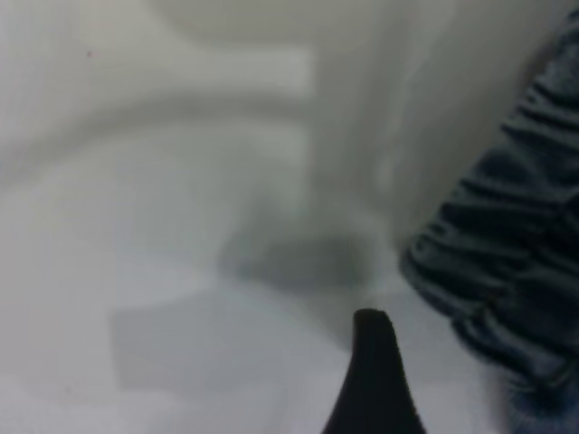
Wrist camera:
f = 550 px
Along the viewing direction, how far away is point 97,246? Answer in mm.

116 mm

Tell me the distance from the viewpoint to point 68,330. Answer in mm.

119 mm

how far is point 63,362 from point 68,330 in real life
Answer in mm.

7 mm

What distance separates point 63,362 from the camera? Answer in mm.

120 mm

what is distance between point 216,188 and point 253,92
Answer in mm.

21 mm

Calculate the distance from point 97,246 to point 337,249. Answer in mm.

51 mm

What's the range from the camera to point 337,249? Answer in mm.

121 mm

Looking at this photo, what's the depth of point 253,92? Answer in mm.

112 mm

